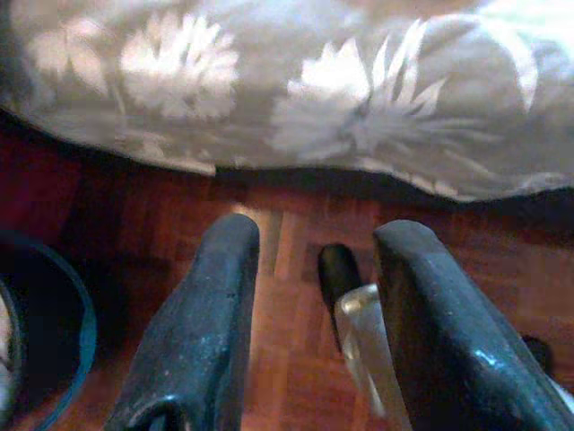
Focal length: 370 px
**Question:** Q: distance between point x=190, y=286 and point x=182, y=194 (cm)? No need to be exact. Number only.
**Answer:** 66

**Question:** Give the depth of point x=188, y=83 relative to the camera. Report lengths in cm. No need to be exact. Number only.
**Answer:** 30

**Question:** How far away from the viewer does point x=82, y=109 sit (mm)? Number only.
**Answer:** 355

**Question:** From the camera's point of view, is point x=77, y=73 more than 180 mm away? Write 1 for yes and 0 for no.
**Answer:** 1

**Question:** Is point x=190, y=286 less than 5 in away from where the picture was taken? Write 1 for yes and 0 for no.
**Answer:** 1

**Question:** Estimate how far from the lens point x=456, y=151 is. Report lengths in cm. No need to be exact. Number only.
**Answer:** 32

